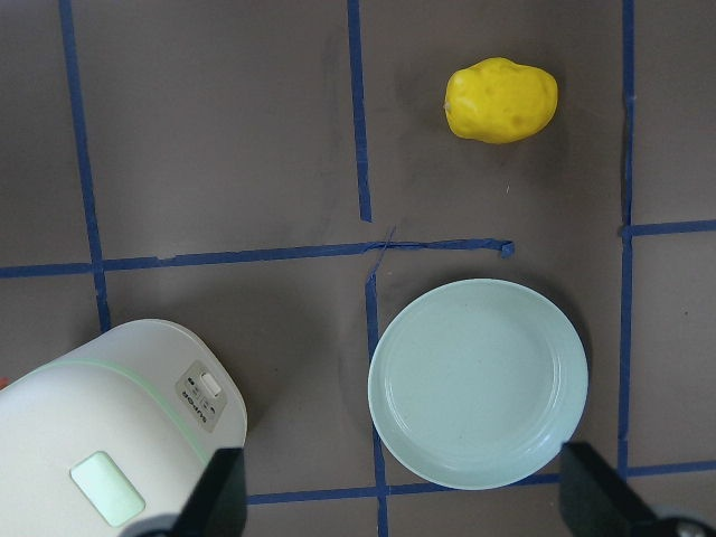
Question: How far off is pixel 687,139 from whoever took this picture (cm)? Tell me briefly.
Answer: About 46.3 cm from the camera.

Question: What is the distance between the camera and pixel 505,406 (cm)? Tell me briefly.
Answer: Somewhere near 49.1 cm.

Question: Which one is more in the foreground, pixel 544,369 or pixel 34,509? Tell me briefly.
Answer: Pixel 34,509 is in front.

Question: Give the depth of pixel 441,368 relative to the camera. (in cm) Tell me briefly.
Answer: 48.3 cm or so.

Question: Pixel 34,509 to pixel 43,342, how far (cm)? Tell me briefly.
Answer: ~21.5 cm

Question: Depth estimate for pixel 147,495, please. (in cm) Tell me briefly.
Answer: Roughly 30.8 cm from the viewpoint.

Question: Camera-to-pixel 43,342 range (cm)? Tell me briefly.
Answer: Estimated at 47.7 cm.

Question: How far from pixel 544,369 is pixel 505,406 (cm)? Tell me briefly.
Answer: ~5.1 cm

